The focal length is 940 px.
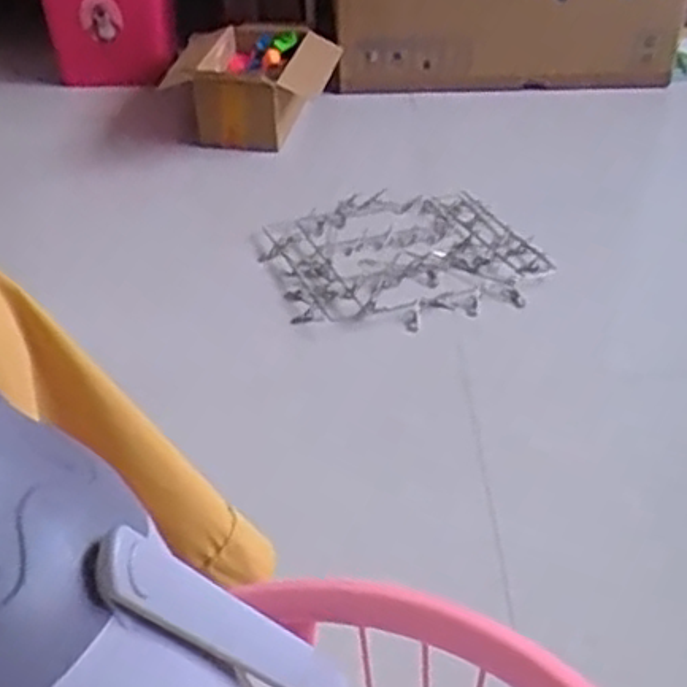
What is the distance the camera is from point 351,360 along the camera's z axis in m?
1.158

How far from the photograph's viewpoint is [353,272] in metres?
1.313

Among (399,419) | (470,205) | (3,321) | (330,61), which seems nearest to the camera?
(3,321)

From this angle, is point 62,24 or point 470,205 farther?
point 62,24

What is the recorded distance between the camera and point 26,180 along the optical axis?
1.757 metres

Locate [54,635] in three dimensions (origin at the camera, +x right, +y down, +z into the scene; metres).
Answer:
(-0.076, 0.077, 0.245)

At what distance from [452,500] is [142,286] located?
1.920 ft

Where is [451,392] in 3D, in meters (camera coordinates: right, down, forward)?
(0.127, 0.058, 1.110)

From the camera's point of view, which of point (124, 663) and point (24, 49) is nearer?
point (124, 663)

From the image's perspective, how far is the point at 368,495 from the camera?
1128 millimetres

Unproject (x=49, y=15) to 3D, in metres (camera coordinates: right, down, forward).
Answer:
(-0.574, -0.642, 1.846)

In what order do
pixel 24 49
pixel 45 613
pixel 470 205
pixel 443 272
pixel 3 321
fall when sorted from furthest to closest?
1. pixel 24 49
2. pixel 470 205
3. pixel 443 272
4. pixel 3 321
5. pixel 45 613

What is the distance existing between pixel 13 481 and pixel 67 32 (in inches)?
69.61

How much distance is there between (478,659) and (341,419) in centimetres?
74.9

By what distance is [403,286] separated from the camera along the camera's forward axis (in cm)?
125.8

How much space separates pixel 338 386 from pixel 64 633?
90.8 cm

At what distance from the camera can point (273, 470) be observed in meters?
1.167

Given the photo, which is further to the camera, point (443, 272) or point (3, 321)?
point (443, 272)

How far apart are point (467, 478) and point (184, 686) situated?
0.821 m

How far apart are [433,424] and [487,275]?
0.843 feet

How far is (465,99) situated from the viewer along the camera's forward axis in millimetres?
1920

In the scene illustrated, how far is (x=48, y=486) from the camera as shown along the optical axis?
0.270 meters

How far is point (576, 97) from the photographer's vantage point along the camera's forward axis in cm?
185.2
